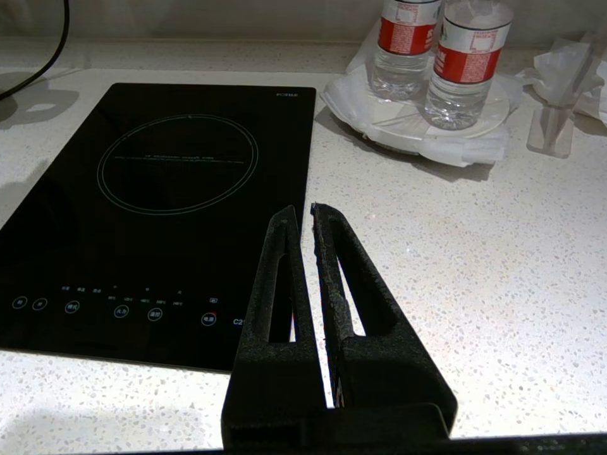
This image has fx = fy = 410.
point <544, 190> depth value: 451mm
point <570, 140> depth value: 508mm
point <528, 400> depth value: 301mm
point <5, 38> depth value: 624mm
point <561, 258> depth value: 389mm
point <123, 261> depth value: 370mm
